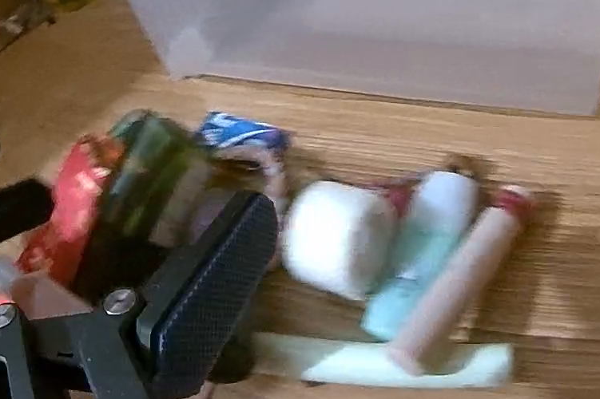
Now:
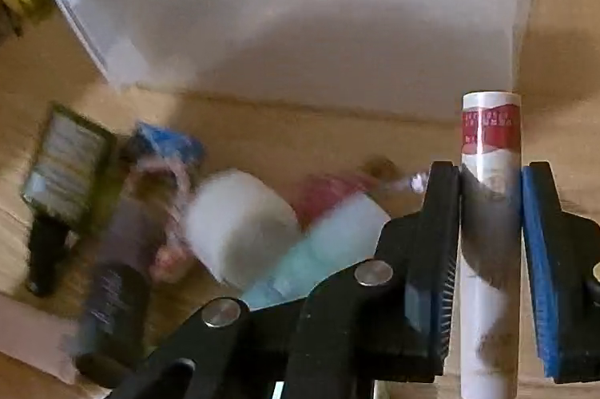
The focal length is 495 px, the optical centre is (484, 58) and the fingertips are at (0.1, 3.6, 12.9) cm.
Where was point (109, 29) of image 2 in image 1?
[173, 20]
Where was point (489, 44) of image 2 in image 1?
[578, 47]
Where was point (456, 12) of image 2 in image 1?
[542, 17]
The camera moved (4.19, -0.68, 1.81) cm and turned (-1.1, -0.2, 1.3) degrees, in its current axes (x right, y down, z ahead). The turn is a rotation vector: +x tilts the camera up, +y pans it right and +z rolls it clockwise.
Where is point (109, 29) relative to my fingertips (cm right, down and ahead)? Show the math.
Same point in image 1: (173, 20)
Lens distortion: too large to triangulate
Depth by eye ≈ 21.3 cm
Right of the camera ≈ -20.5 cm
Down from the camera ≈ -1.6 cm
Offset = (right, down, depth) - fingertips = (-20.5, -1.6, 21.3) - (0.1, 3.6, 12.9) = (-20.6, -5.2, 8.4) cm
Would closing now pinch that exact spot? no
